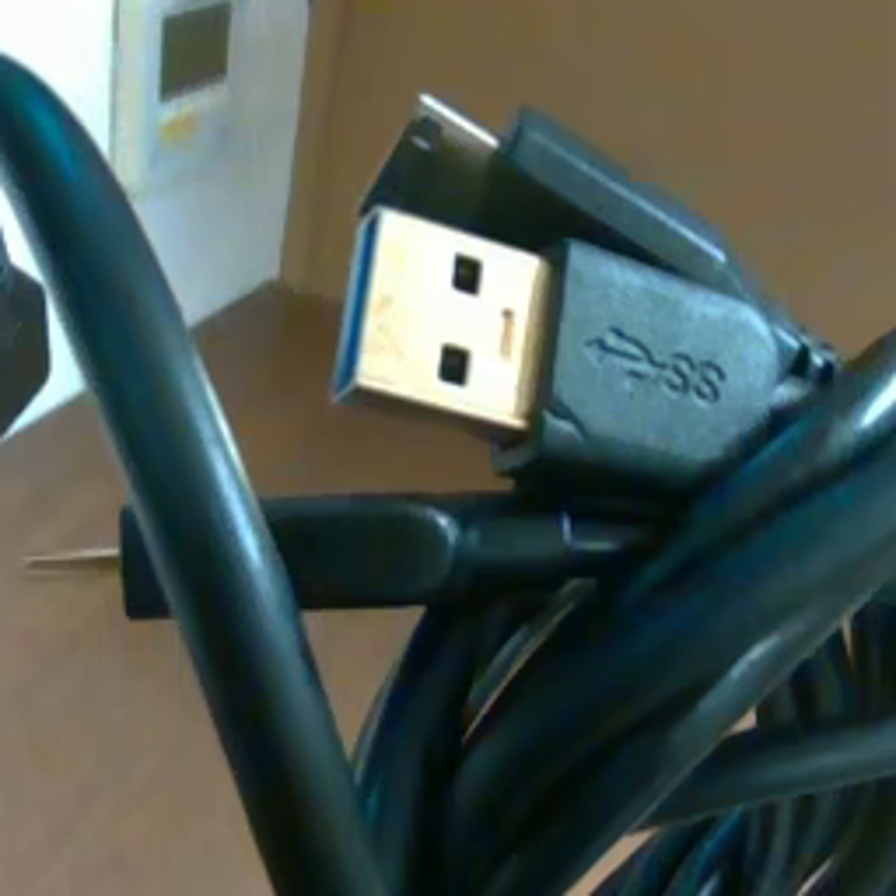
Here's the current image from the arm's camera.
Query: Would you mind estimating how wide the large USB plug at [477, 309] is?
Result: 21 mm
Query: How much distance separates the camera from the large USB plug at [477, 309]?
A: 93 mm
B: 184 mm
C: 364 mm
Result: A
